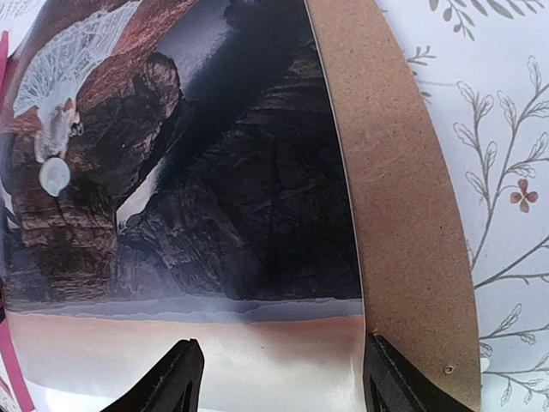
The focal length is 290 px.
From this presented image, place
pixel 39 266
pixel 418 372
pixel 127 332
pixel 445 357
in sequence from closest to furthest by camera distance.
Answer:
pixel 418 372, pixel 445 357, pixel 127 332, pixel 39 266

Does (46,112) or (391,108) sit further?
(46,112)

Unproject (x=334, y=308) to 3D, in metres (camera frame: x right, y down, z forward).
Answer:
(0.021, 0.038, 0.101)

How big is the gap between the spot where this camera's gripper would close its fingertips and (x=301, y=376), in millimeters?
21

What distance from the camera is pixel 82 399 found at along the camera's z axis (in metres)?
0.14

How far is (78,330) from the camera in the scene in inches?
5.53

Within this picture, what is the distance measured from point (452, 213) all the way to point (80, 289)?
18.7 centimetres

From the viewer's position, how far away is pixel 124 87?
0.13 m

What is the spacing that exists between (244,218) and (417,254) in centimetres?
6.4

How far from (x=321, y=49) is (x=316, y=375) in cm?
12.6

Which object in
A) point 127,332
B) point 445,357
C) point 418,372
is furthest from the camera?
point 127,332

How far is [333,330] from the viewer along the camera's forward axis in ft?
0.33

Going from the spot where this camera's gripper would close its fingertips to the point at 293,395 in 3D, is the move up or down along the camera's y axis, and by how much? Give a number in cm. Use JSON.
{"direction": "down", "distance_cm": 2.7}

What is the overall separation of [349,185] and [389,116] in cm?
2.8

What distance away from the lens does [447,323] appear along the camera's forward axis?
0.286ft

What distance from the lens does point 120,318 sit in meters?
0.13

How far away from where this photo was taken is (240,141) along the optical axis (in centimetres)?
11.0

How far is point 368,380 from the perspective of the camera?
3.33 inches

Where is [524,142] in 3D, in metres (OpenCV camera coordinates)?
(0.092, -0.023, 0.079)

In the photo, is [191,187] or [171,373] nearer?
[171,373]

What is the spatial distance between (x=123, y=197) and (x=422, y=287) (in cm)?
13.3

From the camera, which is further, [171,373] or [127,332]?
[127,332]

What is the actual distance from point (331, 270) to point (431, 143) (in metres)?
0.06

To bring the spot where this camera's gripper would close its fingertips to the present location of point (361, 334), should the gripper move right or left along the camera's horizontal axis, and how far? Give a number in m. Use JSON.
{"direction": "right", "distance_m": 0.030}

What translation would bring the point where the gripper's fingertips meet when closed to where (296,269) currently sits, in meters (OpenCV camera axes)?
(0.006, -0.029, 0.011)

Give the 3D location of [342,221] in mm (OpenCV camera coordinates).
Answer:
(23, 6, 99)

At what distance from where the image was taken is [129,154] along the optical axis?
0.414 feet
